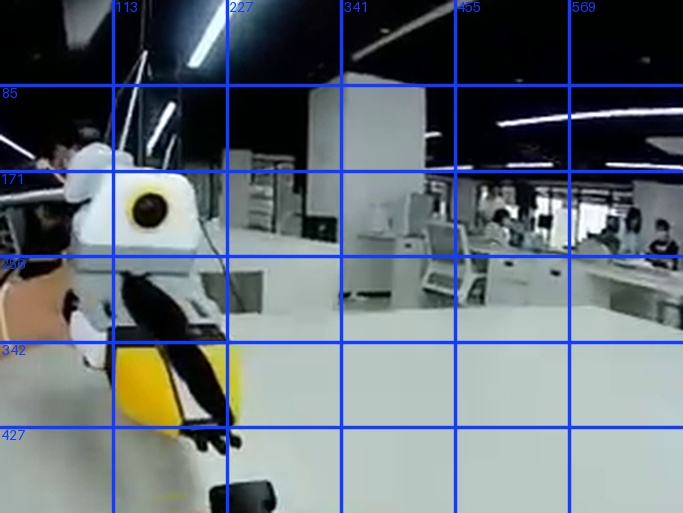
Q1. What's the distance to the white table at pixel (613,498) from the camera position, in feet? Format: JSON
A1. {"estimate_ft": 0.7}

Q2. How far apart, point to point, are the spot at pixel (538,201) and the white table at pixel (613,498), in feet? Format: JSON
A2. {"estimate_ft": 19.4}

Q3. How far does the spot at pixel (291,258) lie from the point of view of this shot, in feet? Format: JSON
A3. {"estimate_ft": 7.1}

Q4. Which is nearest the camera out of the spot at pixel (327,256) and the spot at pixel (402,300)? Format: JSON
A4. {"estimate": "spot at pixel (327,256)"}

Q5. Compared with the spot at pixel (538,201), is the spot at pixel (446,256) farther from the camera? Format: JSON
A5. {"estimate": false}

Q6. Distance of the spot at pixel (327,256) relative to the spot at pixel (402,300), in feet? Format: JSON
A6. {"estimate_ft": 6.4}

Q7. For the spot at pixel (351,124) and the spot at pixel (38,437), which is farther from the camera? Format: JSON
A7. {"estimate": "spot at pixel (351,124)"}

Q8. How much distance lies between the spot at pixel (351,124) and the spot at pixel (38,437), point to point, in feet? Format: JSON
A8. {"estimate_ft": 16.0}

